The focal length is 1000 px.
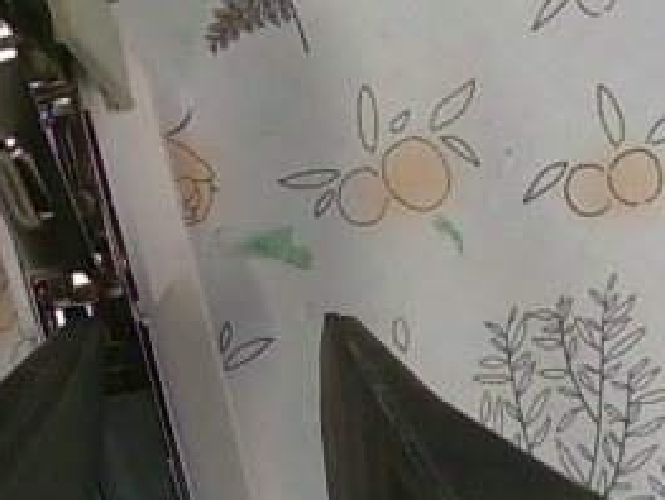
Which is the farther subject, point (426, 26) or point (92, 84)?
point (426, 26)

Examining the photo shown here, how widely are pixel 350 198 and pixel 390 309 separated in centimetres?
2.1

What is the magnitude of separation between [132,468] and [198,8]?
0.251ft

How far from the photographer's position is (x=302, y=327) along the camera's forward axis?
0.18 metres

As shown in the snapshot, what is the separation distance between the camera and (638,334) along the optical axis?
0.18m

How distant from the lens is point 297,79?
0.17 meters

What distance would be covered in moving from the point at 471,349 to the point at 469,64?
49 millimetres

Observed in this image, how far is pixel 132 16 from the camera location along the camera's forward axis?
166mm

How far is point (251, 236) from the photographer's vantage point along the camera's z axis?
0.569 ft

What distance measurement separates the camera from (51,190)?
13.3cm

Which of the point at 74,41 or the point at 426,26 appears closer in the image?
the point at 74,41

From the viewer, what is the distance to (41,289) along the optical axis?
140 millimetres

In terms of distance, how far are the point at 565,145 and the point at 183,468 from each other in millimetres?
83

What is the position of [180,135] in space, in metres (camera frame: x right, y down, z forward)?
(-0.026, -0.020, 0.170)

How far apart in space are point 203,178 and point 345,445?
2.67 inches

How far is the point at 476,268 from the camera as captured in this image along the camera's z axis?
176 mm

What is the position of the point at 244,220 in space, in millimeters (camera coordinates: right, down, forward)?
(-16, -5, 173)

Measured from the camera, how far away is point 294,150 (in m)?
0.17

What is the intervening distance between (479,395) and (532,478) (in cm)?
9.2

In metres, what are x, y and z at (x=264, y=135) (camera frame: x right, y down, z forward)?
(-0.012, -0.020, 0.170)
